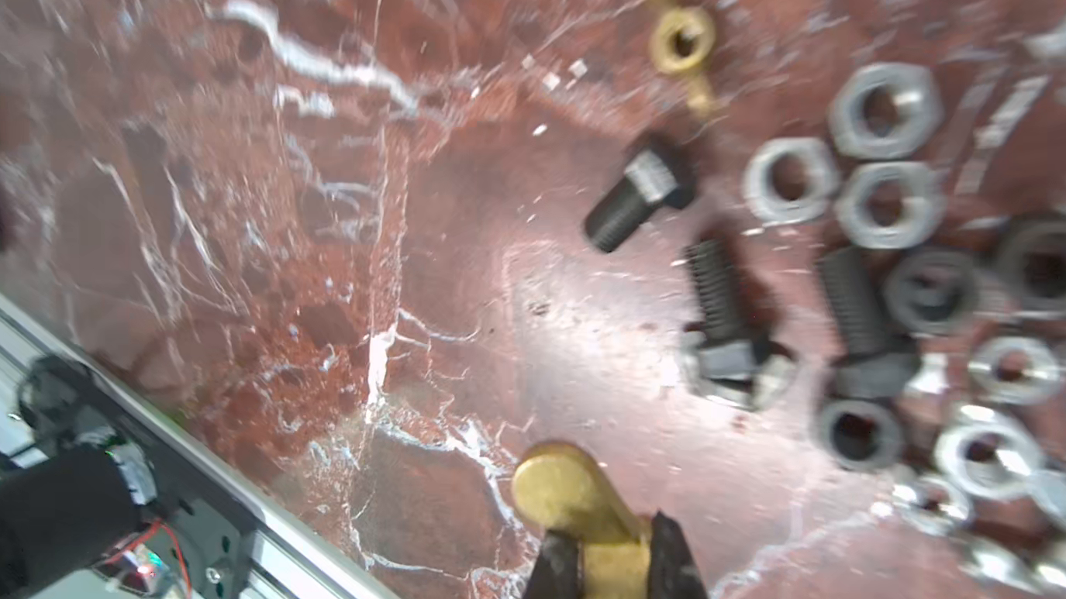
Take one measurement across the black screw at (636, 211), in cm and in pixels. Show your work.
True span ≈ 4.1 cm
Edge pixels: (606, 252), (680, 153)
Span in pixels = √((680 - 606)² + (252 - 153)²) = 124 px
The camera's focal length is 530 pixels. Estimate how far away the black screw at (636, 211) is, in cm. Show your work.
Distance from the camera = focal length × true span / span in pixels = 530 × 4.1 / 124 = 17.5 cm
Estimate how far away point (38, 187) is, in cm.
32.8
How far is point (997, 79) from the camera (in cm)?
14.7
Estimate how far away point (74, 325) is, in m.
0.34
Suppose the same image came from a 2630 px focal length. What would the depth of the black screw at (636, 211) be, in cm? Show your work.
Distance from the camera = focal length × true span / span in pixels = 2630 × 4.1 / 124 = 87.0 cm
